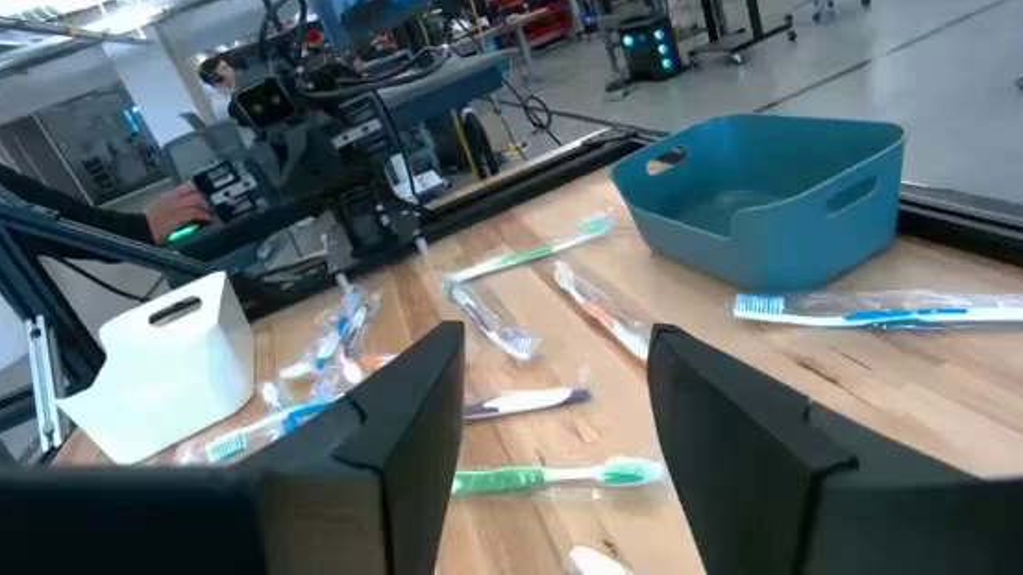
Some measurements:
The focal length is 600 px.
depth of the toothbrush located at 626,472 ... 0.309 m.
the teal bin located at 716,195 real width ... 0.207 m.
